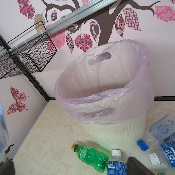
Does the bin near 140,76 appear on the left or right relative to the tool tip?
Right
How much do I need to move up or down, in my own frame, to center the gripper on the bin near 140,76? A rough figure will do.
2cm up
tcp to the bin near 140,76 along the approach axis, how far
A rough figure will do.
16cm
